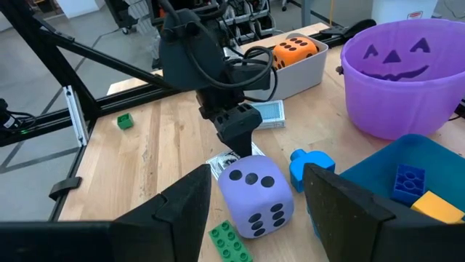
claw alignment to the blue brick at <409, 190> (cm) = right by 22; down by 12
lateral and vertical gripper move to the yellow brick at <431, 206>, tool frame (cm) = right by 22; down by 12
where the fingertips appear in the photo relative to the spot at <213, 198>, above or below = above
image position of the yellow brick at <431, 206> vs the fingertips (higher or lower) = lower
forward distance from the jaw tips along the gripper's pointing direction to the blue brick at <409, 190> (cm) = 16
